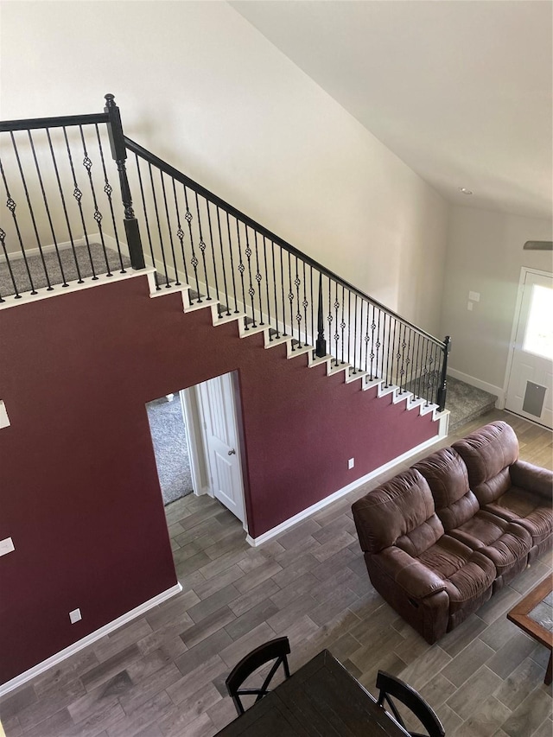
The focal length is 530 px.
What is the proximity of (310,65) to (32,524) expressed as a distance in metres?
4.89

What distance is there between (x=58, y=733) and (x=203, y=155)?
5060mm

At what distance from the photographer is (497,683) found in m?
4.12

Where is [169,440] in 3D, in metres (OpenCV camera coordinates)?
(-1.53, 1.03, 7.63)

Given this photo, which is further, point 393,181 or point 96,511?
point 393,181

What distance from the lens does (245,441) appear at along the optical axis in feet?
16.4

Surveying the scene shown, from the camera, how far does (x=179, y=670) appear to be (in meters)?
4.34

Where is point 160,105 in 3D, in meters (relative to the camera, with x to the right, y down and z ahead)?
(-1.07, -2.43, 4.93)

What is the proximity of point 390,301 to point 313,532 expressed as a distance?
11.3 feet

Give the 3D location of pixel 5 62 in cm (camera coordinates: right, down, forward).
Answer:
(-215, -242, 423)

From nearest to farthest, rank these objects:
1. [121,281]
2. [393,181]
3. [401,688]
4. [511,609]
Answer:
[401,688]
[121,281]
[511,609]
[393,181]

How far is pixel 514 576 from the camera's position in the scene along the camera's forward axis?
4895mm

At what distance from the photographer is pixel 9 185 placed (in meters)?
4.55

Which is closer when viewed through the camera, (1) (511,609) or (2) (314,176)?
(1) (511,609)

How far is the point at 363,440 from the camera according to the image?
6.11 meters

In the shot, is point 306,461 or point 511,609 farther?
point 306,461

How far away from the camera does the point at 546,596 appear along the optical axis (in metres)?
4.38

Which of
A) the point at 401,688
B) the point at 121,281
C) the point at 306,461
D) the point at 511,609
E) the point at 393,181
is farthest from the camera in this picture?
the point at 393,181

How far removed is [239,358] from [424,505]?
217 centimetres

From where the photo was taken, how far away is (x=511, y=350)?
7.44 m

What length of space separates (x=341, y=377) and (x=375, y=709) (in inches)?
122

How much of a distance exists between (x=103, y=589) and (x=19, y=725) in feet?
3.47

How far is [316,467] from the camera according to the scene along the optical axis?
575 centimetres
